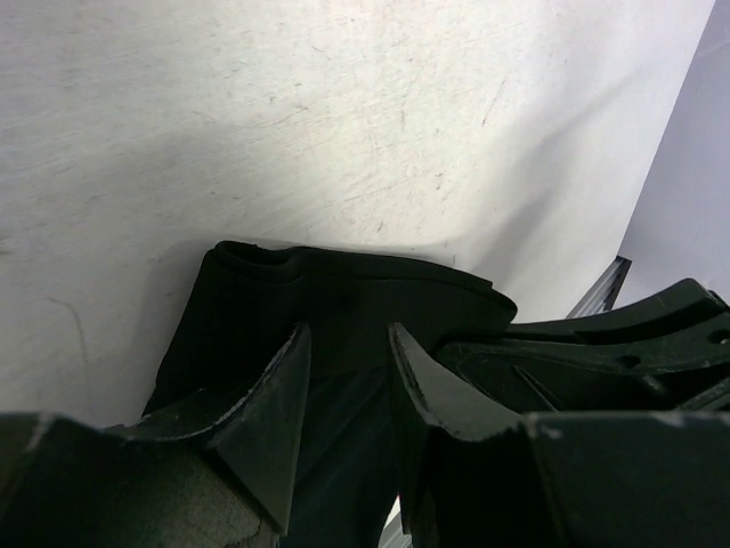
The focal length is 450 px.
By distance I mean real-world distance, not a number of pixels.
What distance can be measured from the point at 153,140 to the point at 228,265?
3.5 cm

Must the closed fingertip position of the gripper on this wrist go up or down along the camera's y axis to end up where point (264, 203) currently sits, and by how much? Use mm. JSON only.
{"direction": "up", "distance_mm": 38}

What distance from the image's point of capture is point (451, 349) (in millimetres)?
211

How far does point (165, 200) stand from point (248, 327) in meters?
0.04

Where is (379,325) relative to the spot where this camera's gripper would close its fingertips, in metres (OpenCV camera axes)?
(0.012, 0.001, 0.027)

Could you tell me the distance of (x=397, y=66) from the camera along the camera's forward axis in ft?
0.46

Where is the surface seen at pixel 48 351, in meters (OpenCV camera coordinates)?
(-0.069, 0.016, 0.098)

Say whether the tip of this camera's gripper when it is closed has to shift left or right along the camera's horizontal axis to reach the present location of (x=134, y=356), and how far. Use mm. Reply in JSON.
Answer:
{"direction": "left", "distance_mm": 54}

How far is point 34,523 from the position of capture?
0.03m

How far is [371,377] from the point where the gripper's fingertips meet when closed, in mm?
53

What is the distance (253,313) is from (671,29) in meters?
0.40

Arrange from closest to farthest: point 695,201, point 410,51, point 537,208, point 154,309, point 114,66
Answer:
point 114,66, point 154,309, point 410,51, point 537,208, point 695,201

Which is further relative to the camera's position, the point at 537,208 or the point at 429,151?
the point at 537,208

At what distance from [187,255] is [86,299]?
0.03m

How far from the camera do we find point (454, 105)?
0.17 metres

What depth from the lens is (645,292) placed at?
650 mm

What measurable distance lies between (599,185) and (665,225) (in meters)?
0.29

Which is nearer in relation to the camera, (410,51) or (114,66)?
(114,66)

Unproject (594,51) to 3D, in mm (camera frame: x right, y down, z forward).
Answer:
(132, -129, 252)

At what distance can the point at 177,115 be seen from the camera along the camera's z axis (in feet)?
0.32

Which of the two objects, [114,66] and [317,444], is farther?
[317,444]

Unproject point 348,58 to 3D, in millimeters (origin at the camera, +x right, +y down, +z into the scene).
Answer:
(-4, -62, 125)

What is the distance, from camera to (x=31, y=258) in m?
0.09

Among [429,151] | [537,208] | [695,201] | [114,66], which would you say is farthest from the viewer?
[695,201]

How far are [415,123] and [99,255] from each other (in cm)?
11.1

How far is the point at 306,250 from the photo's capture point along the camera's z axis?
14.0 cm

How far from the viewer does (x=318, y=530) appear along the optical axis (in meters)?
0.22
